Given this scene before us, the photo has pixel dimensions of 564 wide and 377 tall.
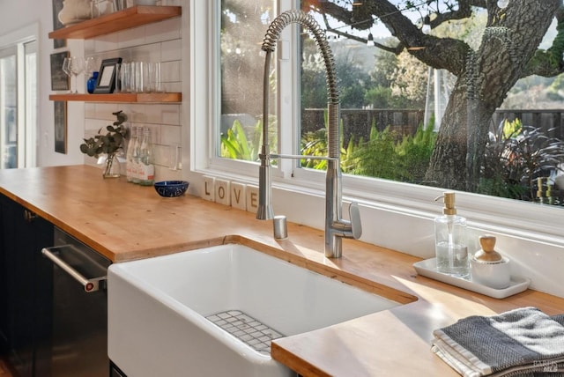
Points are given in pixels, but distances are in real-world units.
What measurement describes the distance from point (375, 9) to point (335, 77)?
1.45 ft

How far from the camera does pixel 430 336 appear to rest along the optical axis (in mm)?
1082

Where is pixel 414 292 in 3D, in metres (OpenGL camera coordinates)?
(0.30, -0.23, -1.33)

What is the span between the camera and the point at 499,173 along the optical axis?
1523 mm

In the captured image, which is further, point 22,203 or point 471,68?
point 22,203

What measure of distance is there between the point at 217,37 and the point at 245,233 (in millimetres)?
1127

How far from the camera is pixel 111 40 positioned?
3547 mm

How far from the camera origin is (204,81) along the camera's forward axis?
106 inches

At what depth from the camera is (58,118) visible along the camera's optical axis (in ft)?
15.0

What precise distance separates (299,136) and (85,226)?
2.69ft

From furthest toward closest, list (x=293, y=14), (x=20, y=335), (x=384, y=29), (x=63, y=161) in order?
(x=63, y=161)
(x=20, y=335)
(x=384, y=29)
(x=293, y=14)

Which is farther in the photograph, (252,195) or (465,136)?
(252,195)

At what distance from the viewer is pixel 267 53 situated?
154 cm

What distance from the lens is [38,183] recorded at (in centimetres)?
298

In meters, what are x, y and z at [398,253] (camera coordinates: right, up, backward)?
(0.32, -0.18, -1.66)

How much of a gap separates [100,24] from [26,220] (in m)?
1.25

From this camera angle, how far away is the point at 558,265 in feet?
4.25

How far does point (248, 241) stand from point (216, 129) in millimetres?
973

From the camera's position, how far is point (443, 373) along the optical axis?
3.05ft

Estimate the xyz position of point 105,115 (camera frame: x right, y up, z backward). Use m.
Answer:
(-1.09, 0.45, -3.69)

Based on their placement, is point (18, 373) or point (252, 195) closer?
point (252, 195)

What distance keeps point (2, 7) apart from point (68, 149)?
2467 millimetres

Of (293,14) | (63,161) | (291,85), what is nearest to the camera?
(293,14)
